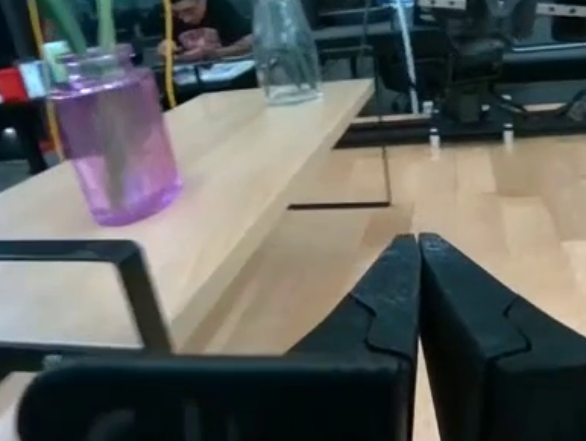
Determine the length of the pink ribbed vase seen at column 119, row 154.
roughly 8.3 centimeters
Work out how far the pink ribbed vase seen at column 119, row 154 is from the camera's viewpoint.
roughly 22.9 centimeters
